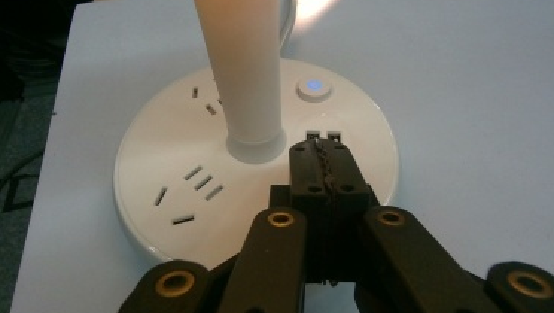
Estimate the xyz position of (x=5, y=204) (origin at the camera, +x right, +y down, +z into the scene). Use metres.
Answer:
(-0.768, 0.137, 0.930)

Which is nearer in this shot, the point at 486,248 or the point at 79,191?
the point at 486,248

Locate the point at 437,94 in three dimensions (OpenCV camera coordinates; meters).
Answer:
(0.096, -0.037, 0.191)

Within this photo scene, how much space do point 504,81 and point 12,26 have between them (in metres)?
1.470

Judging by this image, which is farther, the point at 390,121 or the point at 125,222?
the point at 390,121

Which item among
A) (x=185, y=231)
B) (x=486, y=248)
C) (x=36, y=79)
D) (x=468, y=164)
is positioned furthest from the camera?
(x=36, y=79)

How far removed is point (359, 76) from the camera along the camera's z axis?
20.3 cm

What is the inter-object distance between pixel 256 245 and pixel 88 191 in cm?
13.1

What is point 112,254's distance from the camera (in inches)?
5.56

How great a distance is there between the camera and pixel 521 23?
0.763 ft

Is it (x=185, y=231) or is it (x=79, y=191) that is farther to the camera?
(x=79, y=191)

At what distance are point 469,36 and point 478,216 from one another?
14.6 centimetres

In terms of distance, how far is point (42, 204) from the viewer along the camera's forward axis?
158 mm

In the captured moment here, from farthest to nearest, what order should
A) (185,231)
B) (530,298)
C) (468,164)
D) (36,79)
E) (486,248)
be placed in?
(36,79)
(468,164)
(486,248)
(185,231)
(530,298)

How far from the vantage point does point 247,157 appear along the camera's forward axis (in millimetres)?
125

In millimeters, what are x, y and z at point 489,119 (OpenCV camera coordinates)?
(119, -20, 177)

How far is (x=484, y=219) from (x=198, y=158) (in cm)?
12.9

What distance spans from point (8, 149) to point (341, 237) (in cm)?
130.0

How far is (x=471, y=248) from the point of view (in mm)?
135

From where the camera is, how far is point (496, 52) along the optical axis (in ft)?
0.697

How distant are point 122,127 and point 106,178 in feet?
0.111

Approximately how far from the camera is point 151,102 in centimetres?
15.4

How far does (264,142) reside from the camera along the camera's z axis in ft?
0.398
